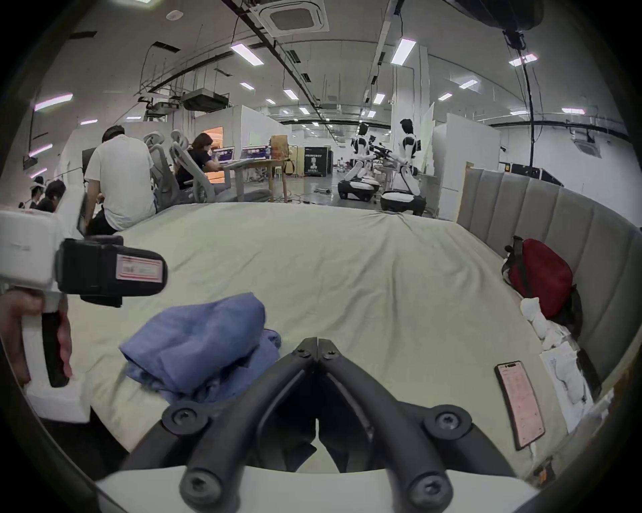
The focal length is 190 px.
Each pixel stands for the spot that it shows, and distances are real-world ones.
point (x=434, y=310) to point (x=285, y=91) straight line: 305.9 inches.
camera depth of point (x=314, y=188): 185.3 inches.
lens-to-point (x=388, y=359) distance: 9.6 inches.
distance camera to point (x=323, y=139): 263.5 inches.
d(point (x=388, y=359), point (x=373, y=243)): 16.6 inches.
